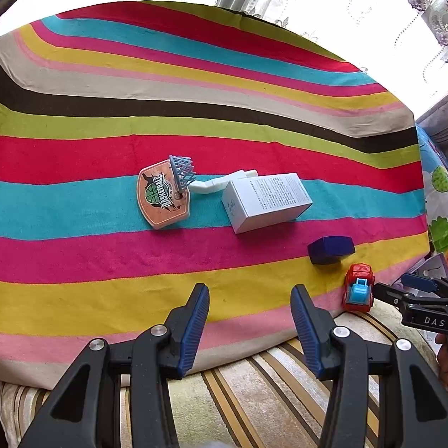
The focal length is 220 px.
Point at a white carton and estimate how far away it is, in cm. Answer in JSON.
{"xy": [267, 201], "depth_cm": 20.4}
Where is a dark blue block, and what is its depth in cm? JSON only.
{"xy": [331, 248], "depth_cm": 22.1}
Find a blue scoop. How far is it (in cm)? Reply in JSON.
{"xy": [358, 292], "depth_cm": 19.6}
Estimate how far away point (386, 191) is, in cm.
39.9
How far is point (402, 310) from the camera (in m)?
0.16
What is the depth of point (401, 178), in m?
0.43
